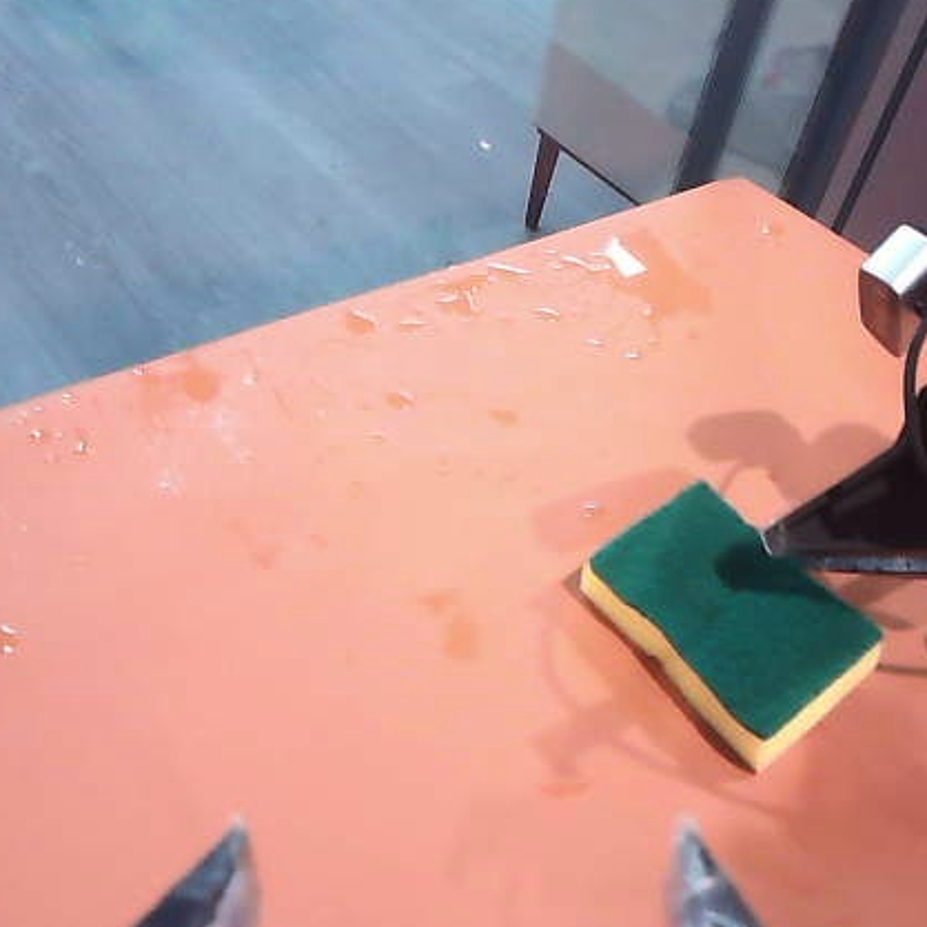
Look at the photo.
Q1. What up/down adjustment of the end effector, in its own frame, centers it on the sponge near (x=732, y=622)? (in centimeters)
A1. Down: 16.8 cm

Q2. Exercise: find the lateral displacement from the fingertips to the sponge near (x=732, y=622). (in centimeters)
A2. Right: 7.5 cm

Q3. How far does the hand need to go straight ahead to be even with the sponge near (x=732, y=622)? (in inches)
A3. ~10.0 in

